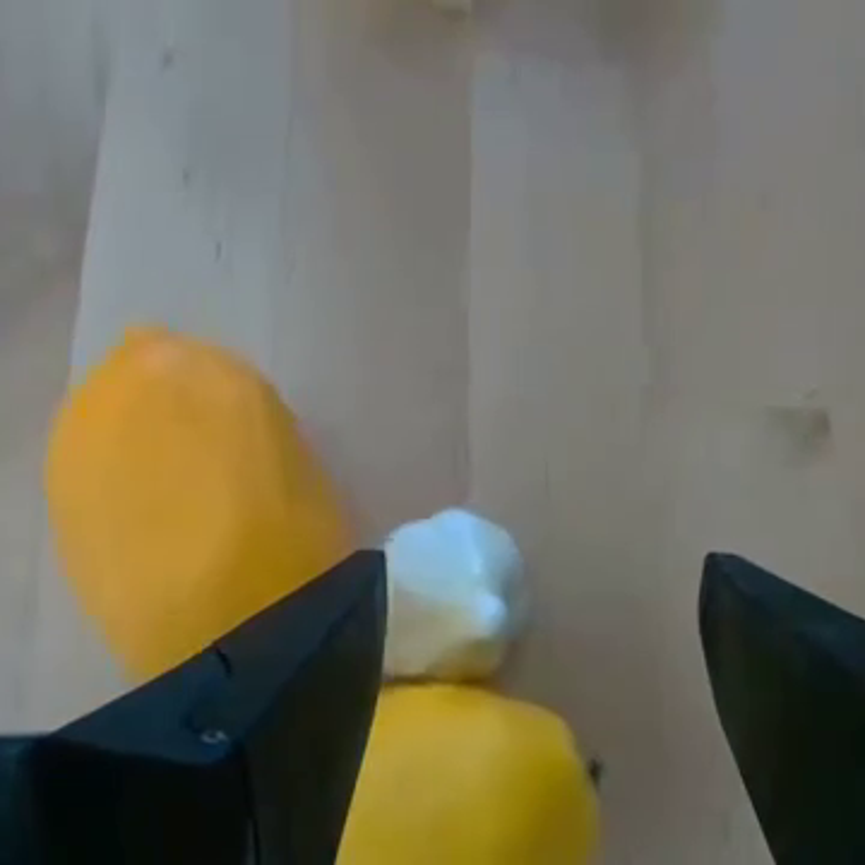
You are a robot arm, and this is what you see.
From the wrist camera's point of view, how high or low is the garlic bulb near (450, 597) relative to the gripper's aim in mm? Tell me briefly.
Target offset 25 mm down.
Is the garlic bulb near (450, 597) leftwards compared to the claw? Write 1 for yes and 0 for no.
1
Ignoring left-right and up-down, how far ahead of the fingers along the tool axis is the garlic bulb near (450, 597) in mm? Tell me briefly.
36 mm more.
